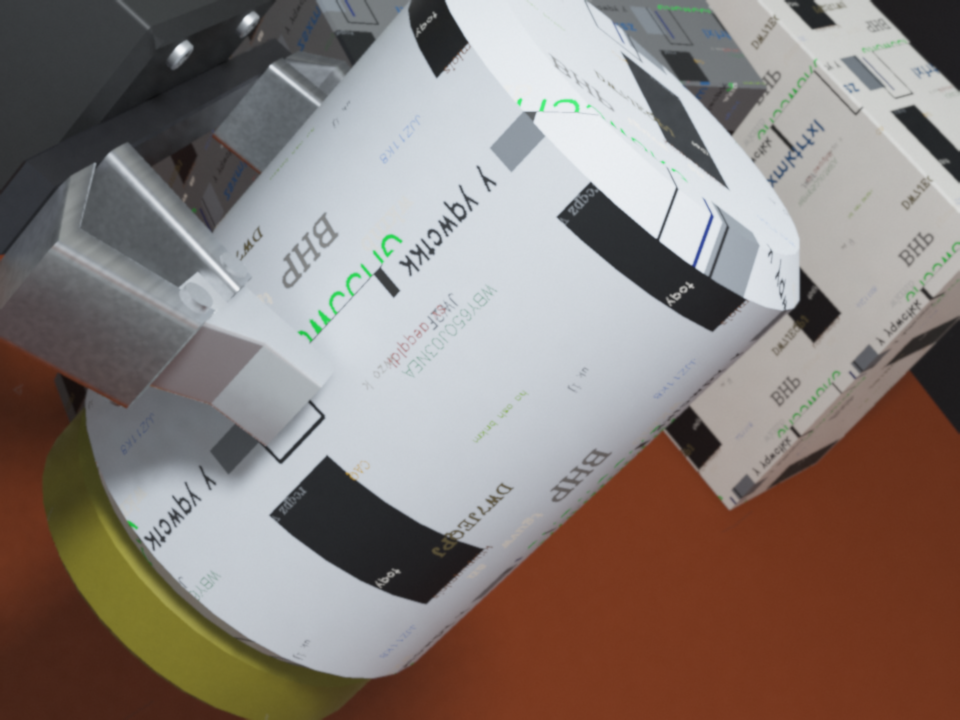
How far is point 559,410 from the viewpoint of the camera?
0.247m

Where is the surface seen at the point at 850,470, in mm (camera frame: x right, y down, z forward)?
(157, 47, 699)

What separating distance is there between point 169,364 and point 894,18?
0.780 metres

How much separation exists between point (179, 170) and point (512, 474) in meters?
0.232

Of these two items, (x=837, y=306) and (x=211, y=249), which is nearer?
(x=211, y=249)

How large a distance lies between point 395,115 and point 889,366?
16.13 inches

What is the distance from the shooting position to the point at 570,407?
24.7cm

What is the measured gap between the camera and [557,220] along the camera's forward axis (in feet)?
0.761

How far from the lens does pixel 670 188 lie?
9.21 inches

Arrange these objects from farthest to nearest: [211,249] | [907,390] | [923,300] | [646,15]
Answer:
1. [907,390]
2. [923,300]
3. [646,15]
4. [211,249]

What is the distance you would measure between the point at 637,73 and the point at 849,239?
323mm

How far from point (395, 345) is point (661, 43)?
0.778 feet

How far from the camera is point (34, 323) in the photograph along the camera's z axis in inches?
8.52

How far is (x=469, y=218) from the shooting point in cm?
23.5

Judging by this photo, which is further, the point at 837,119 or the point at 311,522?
the point at 837,119

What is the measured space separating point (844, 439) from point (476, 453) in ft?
1.601

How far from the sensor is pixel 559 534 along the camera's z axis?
596 millimetres

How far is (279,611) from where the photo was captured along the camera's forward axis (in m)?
0.263

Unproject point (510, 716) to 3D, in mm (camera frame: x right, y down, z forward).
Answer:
(10, 115, 534)

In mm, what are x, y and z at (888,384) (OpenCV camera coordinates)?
(160, 10, 647)

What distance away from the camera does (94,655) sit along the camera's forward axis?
1.573ft

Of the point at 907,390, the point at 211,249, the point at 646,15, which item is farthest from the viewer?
the point at 907,390

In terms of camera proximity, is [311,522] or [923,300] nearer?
[311,522]
